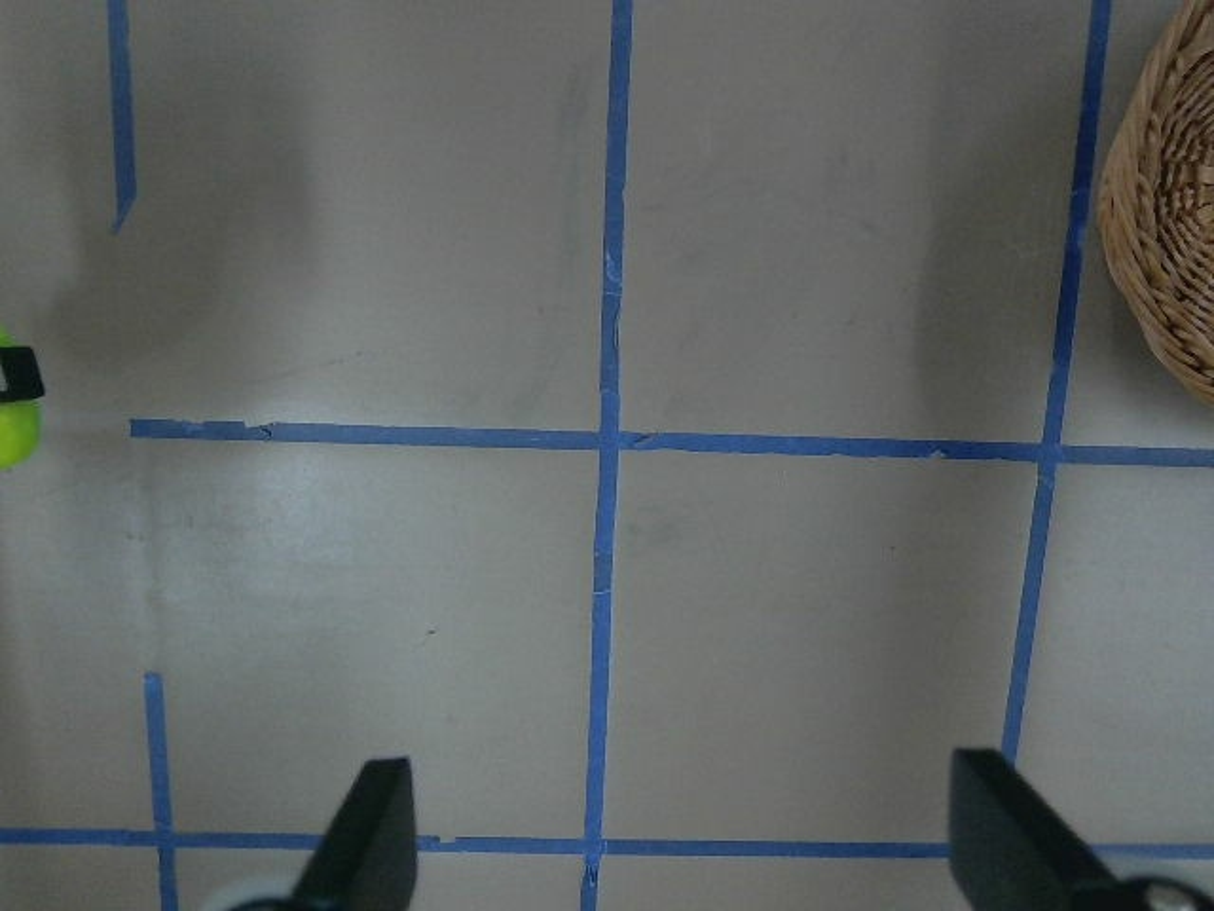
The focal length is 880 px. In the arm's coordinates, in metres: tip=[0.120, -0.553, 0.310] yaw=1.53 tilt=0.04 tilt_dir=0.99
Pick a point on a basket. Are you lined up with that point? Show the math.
Basket: pixel (1178, 71)
Where the gripper would land: (620, 495)
Offset right in the image ≈ 0.238 m
Offset up in the image ≈ 0.188 m
Image right, in the arm's axes = (cos(yaw), sin(yaw)) = (cos(1.53), sin(1.53)) = (0.041, 0.999)
Image up, in the arm's axes = (-sin(yaw), cos(yaw)) = (-0.999, 0.041)
Move = offset right × image right + offset up × image up = 0.238 × (0.041, 0.999) + 0.188 × (-0.999, 0.041) = (-0.178, 0.245) m
Target = tip + move = (0.120, -0.553) + (-0.178, 0.245) = (-0.058, -0.308) m
Distance to move = √((-0.178)² + 0.245²) = 0.303 m
Lined up (within 0.02 m)? 0.303 ≥ 0.02, so no
